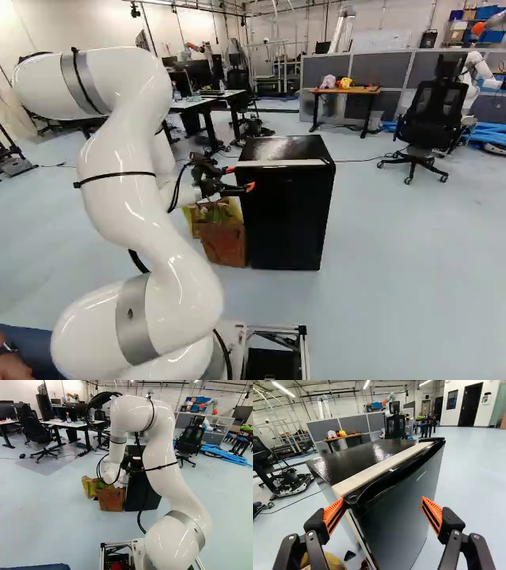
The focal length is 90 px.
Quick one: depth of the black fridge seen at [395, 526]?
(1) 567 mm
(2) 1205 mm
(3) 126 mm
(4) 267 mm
4

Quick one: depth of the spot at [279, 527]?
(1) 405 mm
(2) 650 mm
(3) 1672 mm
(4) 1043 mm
4

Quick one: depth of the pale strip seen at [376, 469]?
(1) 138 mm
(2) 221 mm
2

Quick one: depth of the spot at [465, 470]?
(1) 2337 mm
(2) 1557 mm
2

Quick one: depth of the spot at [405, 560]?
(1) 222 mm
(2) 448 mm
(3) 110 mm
2

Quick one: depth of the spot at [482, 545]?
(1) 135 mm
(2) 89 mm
2

